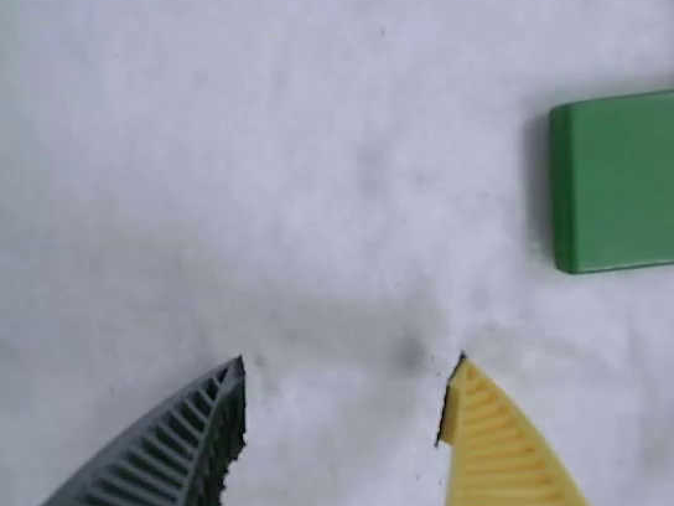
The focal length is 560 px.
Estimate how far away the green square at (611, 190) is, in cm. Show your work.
True size ≈ 3.5 cm
Edges: (611, 97), (611, 269)
Size in the image = 269 - 97 = 172 px
Depth = focal length × true size / size in the image = 560 × 3.5 / 172 = 11.4 cm
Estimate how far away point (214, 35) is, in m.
0.12
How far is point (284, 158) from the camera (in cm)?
12.6
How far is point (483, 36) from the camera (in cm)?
12.0
